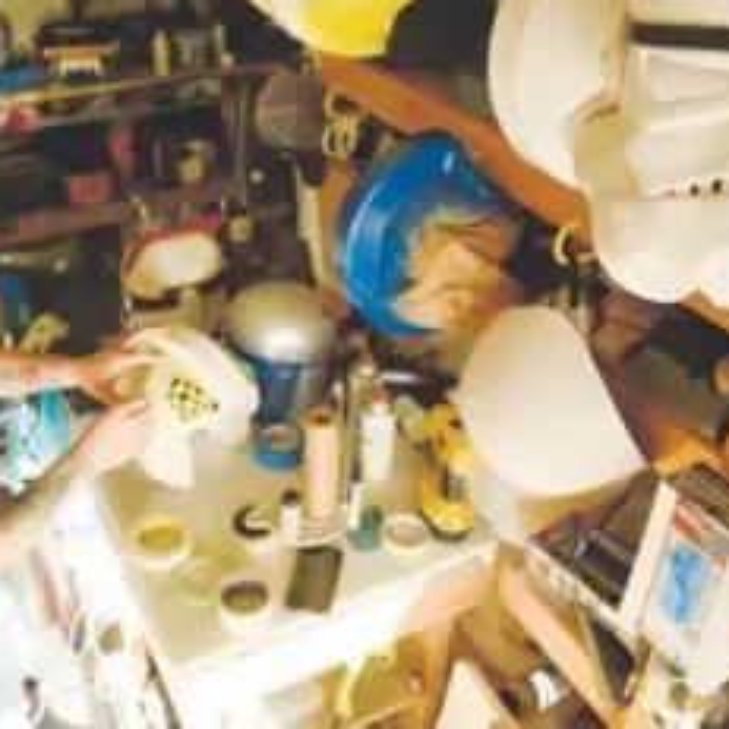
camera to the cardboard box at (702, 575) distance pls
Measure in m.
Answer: 1.22
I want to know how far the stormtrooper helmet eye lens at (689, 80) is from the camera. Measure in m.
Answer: 0.88
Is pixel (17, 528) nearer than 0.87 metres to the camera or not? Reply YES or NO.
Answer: NO
